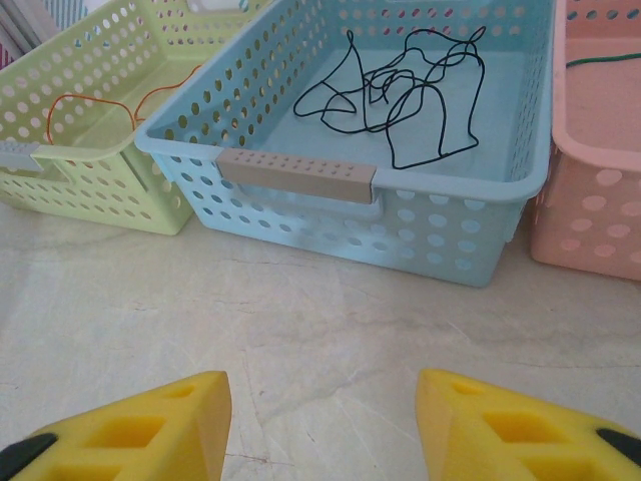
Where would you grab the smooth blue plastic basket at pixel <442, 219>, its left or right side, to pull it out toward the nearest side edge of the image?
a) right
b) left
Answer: a
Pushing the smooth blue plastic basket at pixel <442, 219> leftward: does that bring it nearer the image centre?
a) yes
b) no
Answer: a
